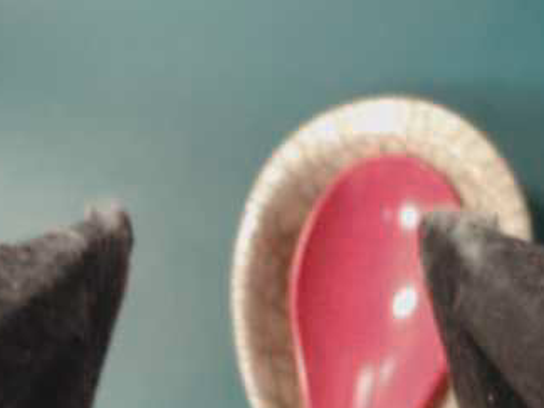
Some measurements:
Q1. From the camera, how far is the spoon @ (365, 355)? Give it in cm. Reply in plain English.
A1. In this image, the depth of the spoon @ (365, 355) is roughly 24cm.

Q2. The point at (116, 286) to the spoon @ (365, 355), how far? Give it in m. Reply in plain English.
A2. Measured point to point, the point at (116, 286) and the spoon @ (365, 355) are 0.09m apart.

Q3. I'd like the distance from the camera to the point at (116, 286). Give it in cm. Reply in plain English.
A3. The point at (116, 286) has a depth from the camera of 16cm.

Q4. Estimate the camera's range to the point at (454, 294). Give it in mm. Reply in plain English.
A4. From where the picture was taken, the point at (454, 294) is about 148mm away.

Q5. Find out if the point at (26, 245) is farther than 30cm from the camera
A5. no

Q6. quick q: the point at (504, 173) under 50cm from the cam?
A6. yes

